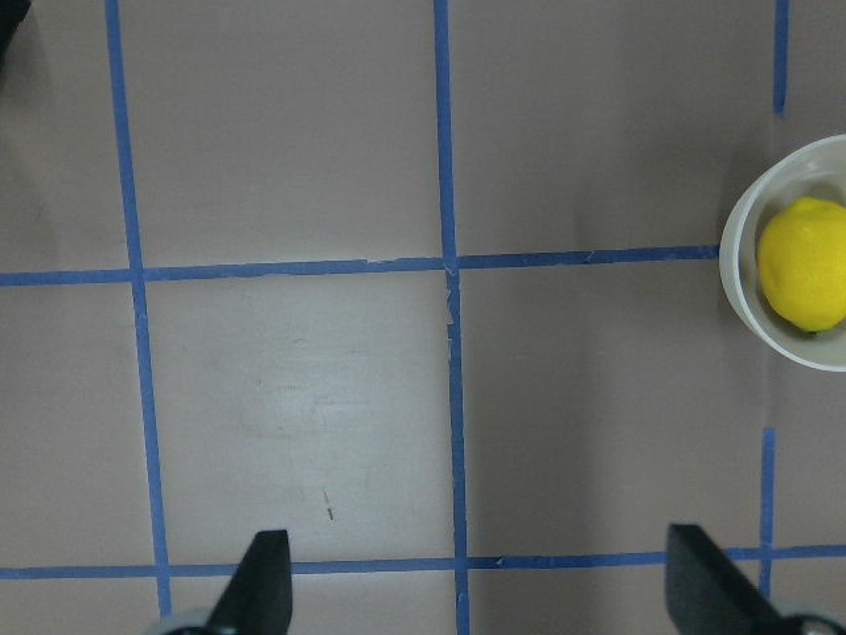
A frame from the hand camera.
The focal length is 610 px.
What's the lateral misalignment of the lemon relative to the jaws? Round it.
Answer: Centering the tool tip on the lemon calls for a sideways translation of 9in to the right.
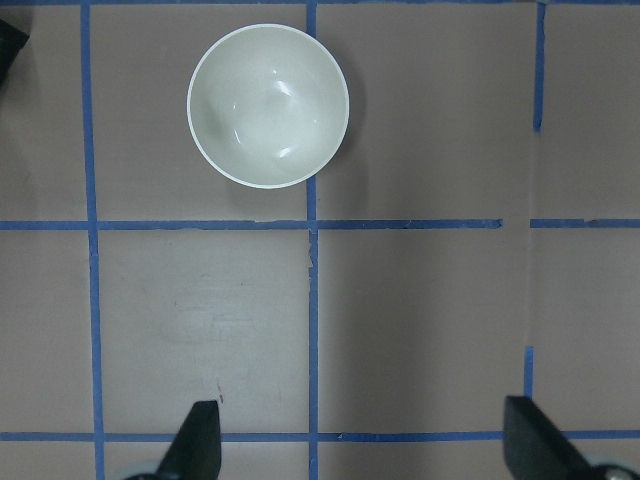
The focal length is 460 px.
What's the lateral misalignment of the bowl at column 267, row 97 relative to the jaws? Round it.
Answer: Centering the tool tip on the bowl calls for a sideways translation of 3in to the left.
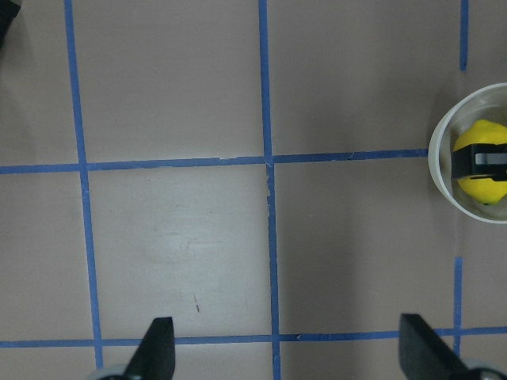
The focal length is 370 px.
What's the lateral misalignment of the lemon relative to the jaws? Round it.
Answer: Centering the tool tip on the lemon calls for a sideways translation of 10in to the right.
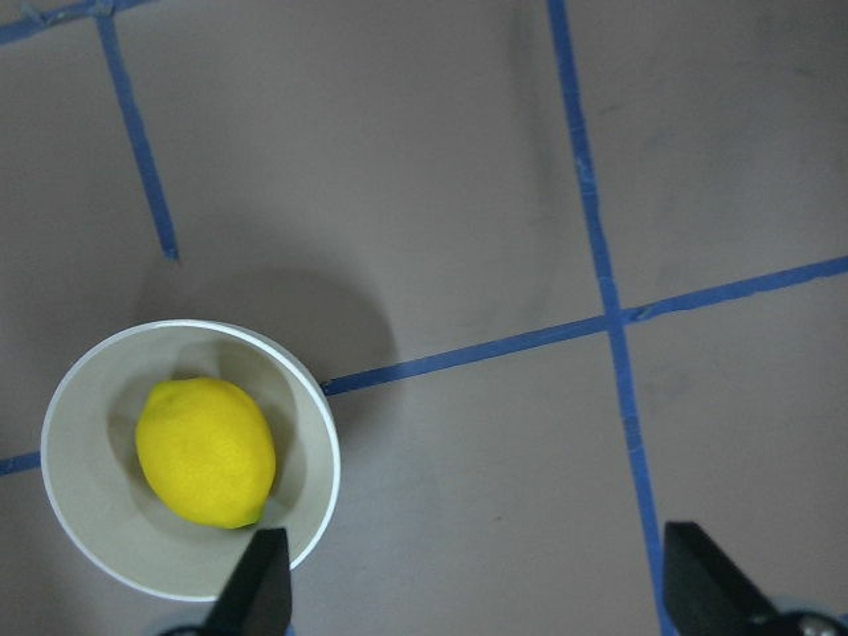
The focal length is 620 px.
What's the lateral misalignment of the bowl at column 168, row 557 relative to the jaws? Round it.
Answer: Centering the tool tip on the bowl calls for a sideways translation of 6in to the left.
